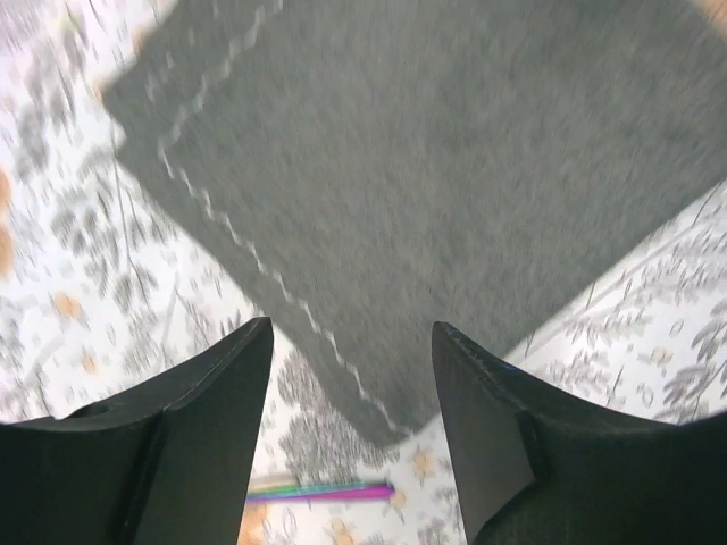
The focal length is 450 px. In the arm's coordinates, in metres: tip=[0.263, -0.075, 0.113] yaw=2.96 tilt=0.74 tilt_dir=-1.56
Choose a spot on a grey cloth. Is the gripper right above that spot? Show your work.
Grey cloth: pixel (427, 159)
Going straight down, the gripper lands at: (384, 282)
Error right in the picture ~ 0.021 m
Error up in the picture ~ 0.066 m
Picture right, in the arm's axes = (cos(yaw), sin(yaw)) = (cos(2.96), sin(2.96)) = (-0.984, 0.181)
Picture up, in the arm's axes = (-sin(yaw), cos(yaw)) = (-0.181, -0.984)
Move = error right * picture right + error up * picture up = 0.021 * (-0.984, 0.181) + 0.066 * (-0.181, -0.984) = (-0.033, -0.061) m
Goal = tip + move = (0.263, -0.075) + (-0.033, -0.061) = (0.230, -0.136) m
Length of the move = sqrt((-0.033)**2 + (-0.061)**2) = 0.069 m
Lined up (within 0.02 m)? 0.069 >= 0.02, so no
